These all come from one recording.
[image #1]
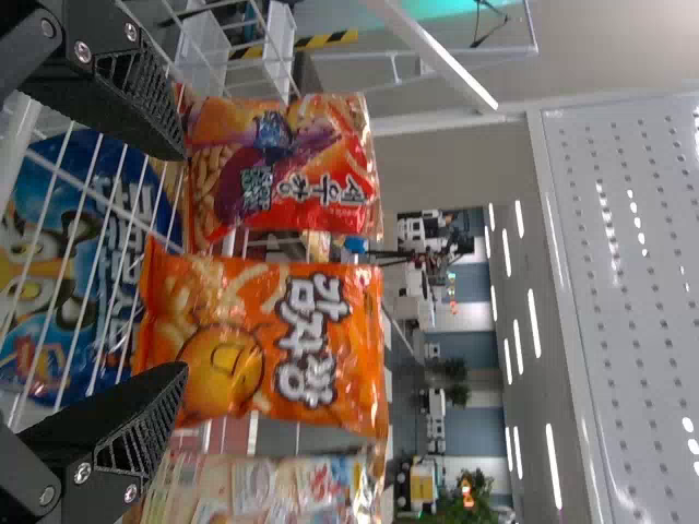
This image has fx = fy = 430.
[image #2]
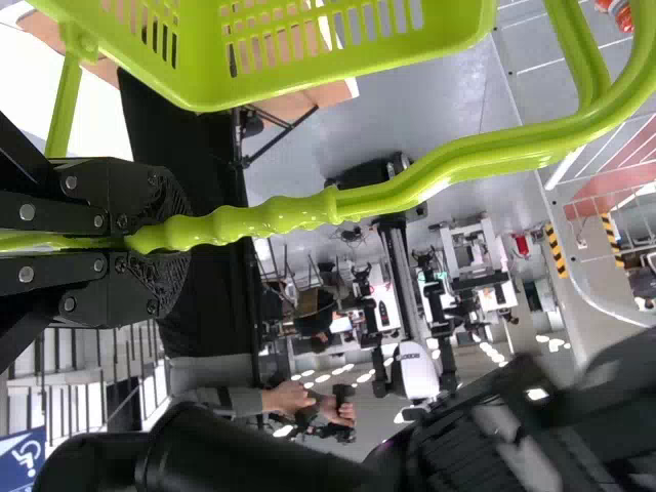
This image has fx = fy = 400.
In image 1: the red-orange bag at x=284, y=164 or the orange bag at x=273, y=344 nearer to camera The orange bag.
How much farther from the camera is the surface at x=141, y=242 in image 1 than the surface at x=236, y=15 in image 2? 73 mm.
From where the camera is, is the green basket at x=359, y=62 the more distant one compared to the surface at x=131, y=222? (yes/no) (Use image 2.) Yes.
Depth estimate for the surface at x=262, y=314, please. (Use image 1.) 354 mm.
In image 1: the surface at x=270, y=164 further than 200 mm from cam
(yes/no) Yes.
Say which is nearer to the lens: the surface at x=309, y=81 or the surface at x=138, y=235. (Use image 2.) The surface at x=138, y=235.
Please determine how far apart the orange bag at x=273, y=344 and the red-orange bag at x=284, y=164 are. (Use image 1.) 170 mm.
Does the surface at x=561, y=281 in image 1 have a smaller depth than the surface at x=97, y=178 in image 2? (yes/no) No.
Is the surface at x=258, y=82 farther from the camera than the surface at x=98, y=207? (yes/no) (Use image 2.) Yes.
